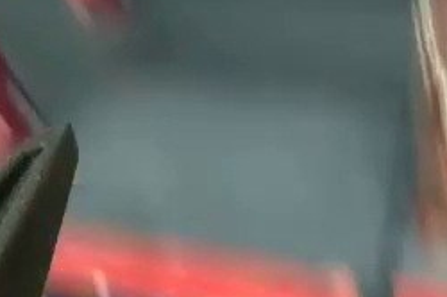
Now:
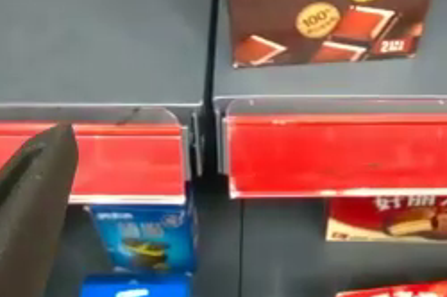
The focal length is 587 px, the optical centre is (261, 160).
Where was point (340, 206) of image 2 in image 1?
out of view
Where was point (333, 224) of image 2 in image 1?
out of view
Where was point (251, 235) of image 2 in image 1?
out of view
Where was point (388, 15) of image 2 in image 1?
out of view
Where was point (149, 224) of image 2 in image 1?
out of view
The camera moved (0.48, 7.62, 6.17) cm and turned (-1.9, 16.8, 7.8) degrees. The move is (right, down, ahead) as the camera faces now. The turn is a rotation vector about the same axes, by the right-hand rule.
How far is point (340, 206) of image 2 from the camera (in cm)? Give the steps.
In image 1: out of view, so can't triangulate
Depth ≈ 67.1 cm
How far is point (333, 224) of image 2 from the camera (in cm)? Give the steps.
In image 1: out of view, so can't triangulate
Depth ≈ 69.3 cm
